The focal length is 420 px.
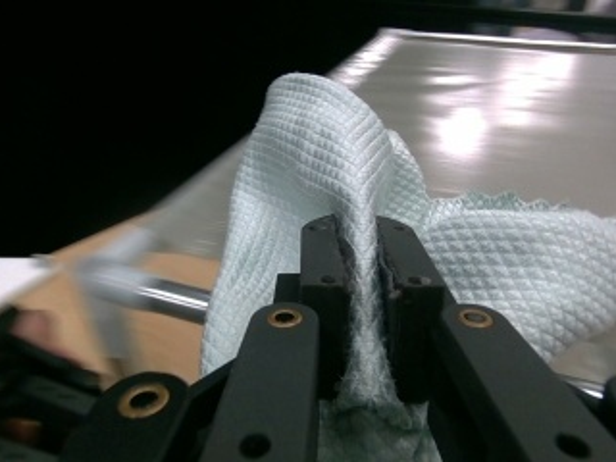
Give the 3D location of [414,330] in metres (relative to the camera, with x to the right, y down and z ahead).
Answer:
(0.019, 0.018, 0.074)

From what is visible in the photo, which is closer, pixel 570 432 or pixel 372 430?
pixel 570 432

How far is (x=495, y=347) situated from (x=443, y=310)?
12 mm

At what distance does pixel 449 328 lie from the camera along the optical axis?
66mm

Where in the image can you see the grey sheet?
[539,124]

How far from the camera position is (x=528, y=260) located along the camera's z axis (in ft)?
0.34

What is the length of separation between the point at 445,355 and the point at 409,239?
0.098 ft

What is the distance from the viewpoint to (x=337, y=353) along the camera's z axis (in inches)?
3.05

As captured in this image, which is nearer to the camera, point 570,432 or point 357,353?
point 570,432

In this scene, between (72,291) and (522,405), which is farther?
(72,291)

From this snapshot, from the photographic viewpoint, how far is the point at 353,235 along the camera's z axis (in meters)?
0.09

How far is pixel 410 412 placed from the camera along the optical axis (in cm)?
7.9

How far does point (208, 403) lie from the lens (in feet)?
0.21

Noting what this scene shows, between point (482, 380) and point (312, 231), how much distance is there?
50 millimetres

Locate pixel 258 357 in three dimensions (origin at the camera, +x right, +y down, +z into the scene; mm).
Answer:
(-7, 18, 60)

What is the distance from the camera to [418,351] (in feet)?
0.25

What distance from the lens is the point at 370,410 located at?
0.08 meters

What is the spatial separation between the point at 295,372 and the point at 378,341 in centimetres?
2.8
